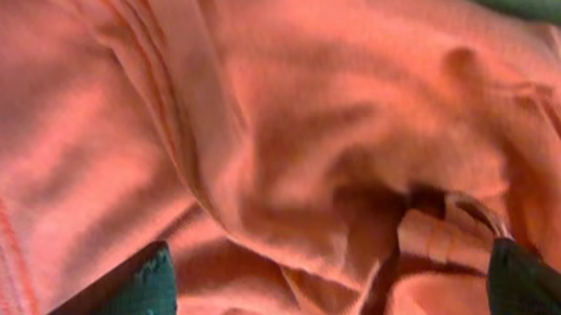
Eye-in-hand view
my fingertips and the fabric @ [170, 76], less than 0.93 inches apart? True or false? False.
